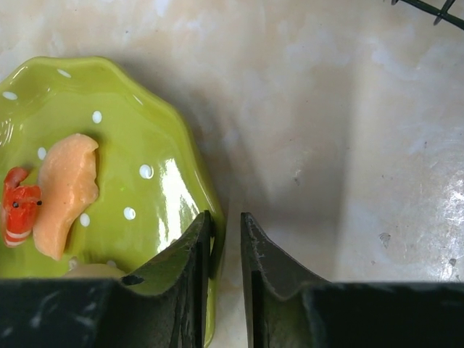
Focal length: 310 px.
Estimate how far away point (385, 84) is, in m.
0.13
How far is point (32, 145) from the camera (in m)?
0.19
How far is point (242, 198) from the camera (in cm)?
15.5
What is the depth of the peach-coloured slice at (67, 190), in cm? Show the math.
Physical span ≈ 7.2 cm
Endpoints: (60, 258), (73, 134)
Apparent span = √((73 - 60)² + (258 - 134)²) = 125 px
Distance from the camera = focal length · physical span / apparent span = 310 · 7.2 / 125 = 17.9 cm
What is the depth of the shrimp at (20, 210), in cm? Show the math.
Physical span ≈ 4.5 cm
Endpoints: (15, 246), (26, 171)
Apparent span = √((26 - 15)² + (246 - 171)²) = 76 px
Distance from the camera = focal length · physical span / apparent span = 310 · 4.5 / 76 = 18.4 cm
